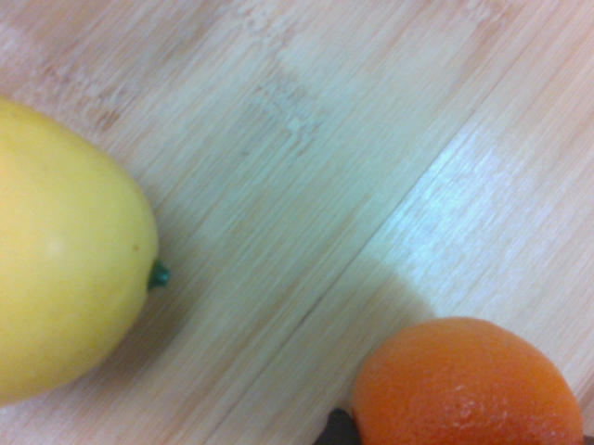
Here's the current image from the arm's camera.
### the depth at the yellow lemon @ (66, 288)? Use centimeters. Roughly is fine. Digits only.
10

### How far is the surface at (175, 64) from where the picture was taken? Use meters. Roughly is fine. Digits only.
0.15

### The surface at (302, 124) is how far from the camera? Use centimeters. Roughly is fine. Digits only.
16

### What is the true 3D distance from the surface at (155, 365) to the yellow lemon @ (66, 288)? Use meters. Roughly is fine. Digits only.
0.05

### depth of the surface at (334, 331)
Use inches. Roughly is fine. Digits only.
6

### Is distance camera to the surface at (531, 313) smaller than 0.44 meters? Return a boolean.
true

